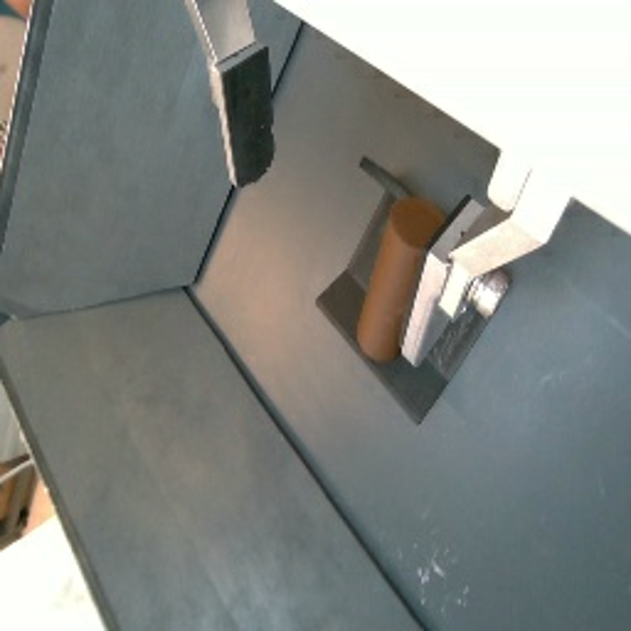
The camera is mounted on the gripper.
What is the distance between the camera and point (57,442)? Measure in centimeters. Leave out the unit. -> 40.3
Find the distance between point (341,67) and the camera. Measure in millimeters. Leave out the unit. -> 363
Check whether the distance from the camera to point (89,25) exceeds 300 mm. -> Yes.
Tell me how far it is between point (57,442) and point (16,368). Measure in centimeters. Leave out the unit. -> 9.5
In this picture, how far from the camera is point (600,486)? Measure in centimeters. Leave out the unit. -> 27.7
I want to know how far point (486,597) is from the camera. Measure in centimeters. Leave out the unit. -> 32.1
